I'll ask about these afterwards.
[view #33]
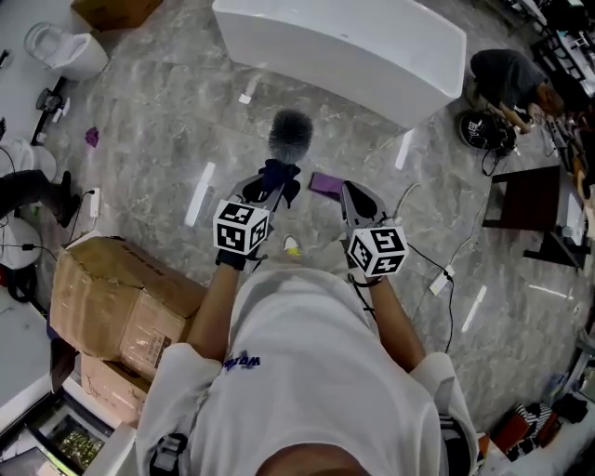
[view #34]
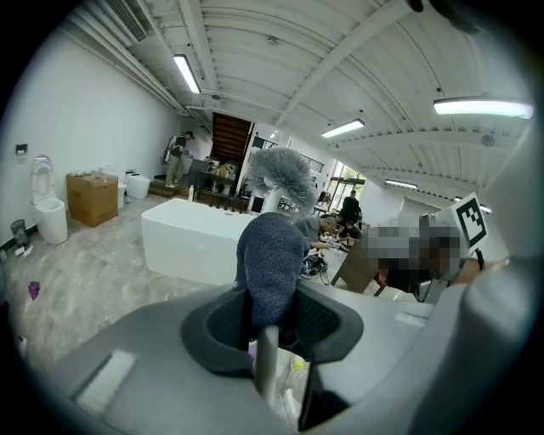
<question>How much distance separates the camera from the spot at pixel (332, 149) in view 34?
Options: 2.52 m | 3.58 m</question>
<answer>3.58 m</answer>
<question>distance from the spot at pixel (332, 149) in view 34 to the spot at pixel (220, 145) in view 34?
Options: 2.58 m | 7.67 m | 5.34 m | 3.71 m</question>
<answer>3.71 m</answer>
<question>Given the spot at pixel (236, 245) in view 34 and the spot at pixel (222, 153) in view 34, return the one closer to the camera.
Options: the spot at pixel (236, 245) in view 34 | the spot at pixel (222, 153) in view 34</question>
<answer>the spot at pixel (236, 245) in view 34</answer>
